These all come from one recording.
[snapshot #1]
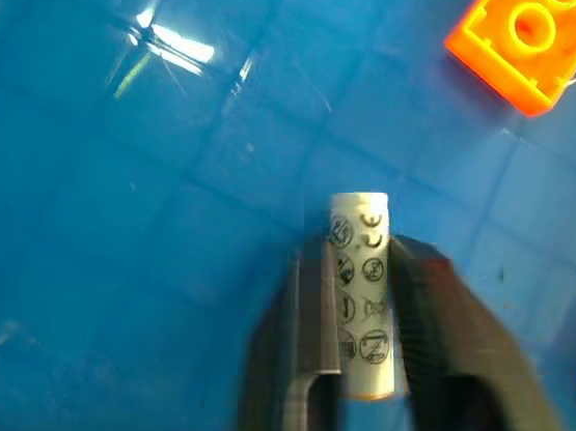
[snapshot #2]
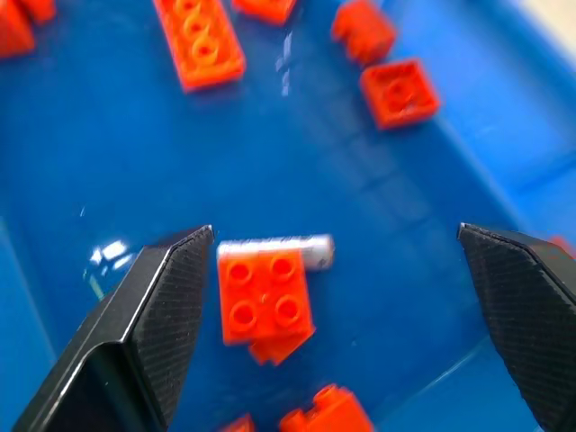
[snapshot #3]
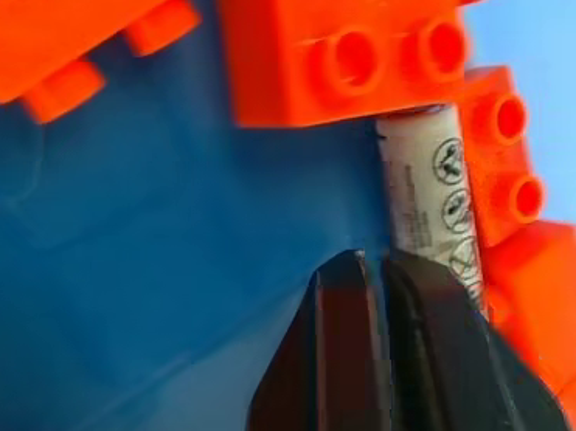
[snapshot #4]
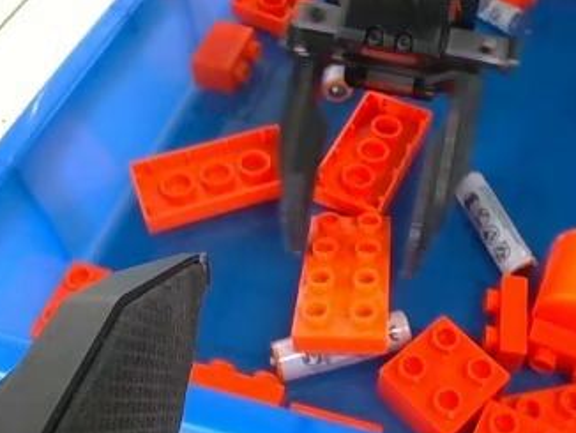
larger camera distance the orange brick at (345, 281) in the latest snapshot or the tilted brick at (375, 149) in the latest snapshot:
the tilted brick
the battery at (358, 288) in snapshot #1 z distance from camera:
9.2 cm
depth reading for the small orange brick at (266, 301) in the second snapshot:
12.7 cm
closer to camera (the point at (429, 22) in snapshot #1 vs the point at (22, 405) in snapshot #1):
the point at (22, 405) in snapshot #1
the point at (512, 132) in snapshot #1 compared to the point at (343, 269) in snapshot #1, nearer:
the point at (343, 269) in snapshot #1
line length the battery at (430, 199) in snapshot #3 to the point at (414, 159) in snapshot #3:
0.8 cm
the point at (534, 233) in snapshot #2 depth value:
16.0 cm
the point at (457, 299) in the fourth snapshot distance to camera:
24.2 cm
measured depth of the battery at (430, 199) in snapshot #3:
10.7 cm
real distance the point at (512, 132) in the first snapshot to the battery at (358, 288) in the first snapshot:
6.8 cm
